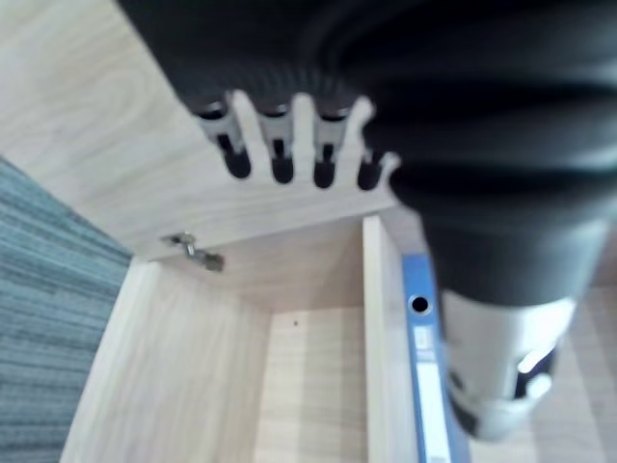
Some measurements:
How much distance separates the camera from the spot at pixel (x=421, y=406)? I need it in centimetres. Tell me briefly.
Around 34.4 centimetres.

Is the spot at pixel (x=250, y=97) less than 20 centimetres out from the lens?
Yes.

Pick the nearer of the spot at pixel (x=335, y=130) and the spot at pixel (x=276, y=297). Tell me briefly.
The spot at pixel (x=335, y=130) is nearer.

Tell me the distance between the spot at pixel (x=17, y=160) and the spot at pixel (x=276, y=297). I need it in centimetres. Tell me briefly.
I get 45.7 centimetres.

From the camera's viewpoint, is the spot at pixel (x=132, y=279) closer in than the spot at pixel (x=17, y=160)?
No.

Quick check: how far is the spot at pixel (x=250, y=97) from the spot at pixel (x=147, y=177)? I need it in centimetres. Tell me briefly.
My estimate is 31.0 centimetres.

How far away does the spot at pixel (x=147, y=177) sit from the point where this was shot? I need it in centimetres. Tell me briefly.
About 33.5 centimetres from the camera.

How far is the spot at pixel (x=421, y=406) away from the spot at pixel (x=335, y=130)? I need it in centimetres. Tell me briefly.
35.8 centimetres or so.

